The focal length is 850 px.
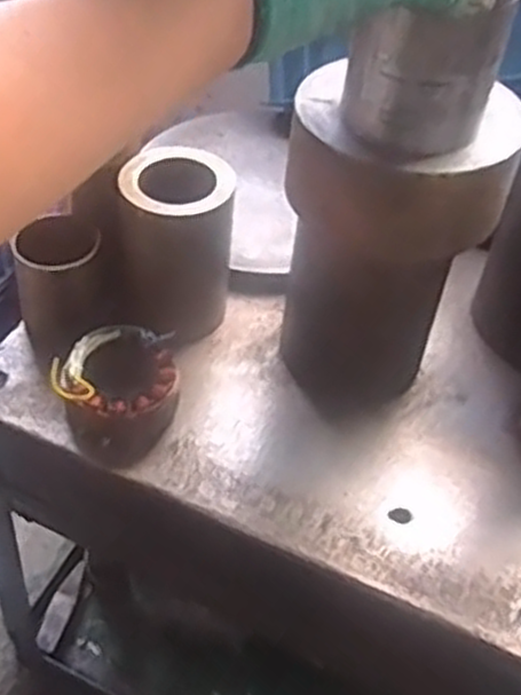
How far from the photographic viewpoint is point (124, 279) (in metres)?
0.67

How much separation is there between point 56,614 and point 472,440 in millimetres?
545

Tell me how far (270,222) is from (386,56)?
0.31 meters

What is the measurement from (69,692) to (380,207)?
64.6cm

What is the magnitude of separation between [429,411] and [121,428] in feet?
0.79

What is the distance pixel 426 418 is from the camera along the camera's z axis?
68.4 centimetres

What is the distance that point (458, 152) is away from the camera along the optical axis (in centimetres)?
54.3

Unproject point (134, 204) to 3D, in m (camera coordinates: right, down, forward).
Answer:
(-0.094, -0.107, 0.627)

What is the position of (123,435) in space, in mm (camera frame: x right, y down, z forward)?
(-102, 65, 625)

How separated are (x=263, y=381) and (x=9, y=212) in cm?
38.2

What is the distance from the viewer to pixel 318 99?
57.4 cm

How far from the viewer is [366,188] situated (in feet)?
1.76

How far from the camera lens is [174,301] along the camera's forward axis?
0.69 meters

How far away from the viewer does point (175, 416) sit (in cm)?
65.7

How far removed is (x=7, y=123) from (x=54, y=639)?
0.77m

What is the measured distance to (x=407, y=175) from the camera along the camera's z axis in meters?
0.52

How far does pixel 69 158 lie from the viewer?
35.2cm

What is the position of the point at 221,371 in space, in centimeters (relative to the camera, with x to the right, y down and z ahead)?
(-3.3, 1.9, 69.6)
